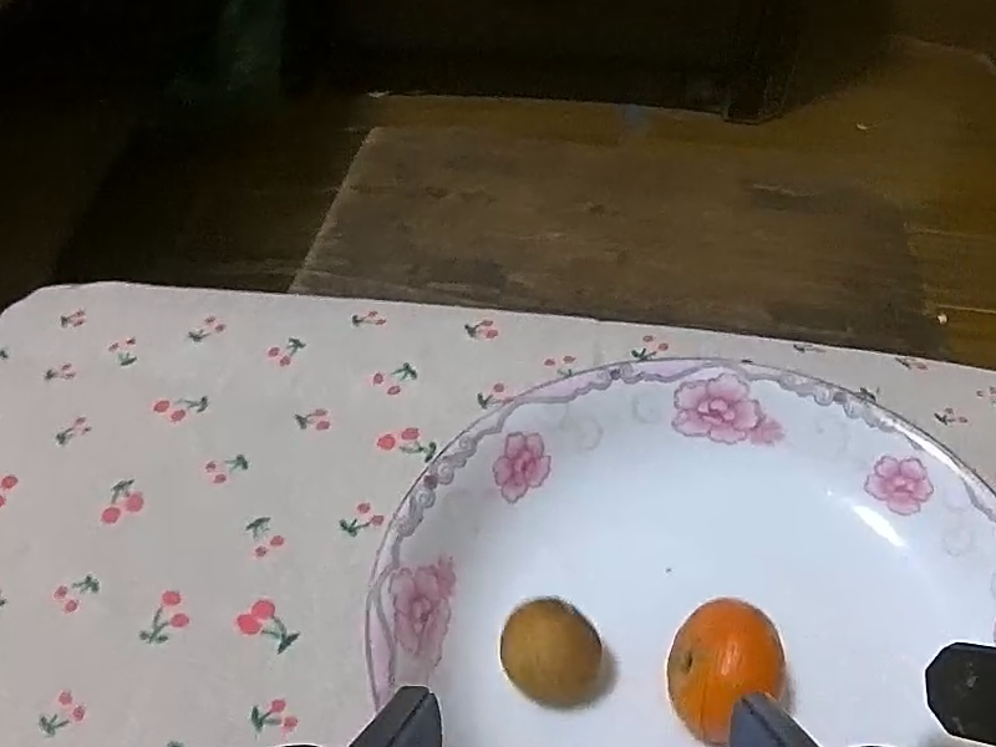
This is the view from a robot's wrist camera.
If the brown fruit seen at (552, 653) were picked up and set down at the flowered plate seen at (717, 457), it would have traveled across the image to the right.
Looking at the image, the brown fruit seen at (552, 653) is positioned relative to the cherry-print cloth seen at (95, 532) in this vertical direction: down.
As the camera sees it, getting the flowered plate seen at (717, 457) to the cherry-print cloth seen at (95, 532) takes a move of 19.3 cm to the left, 2.3 cm down and 2.8 cm back.
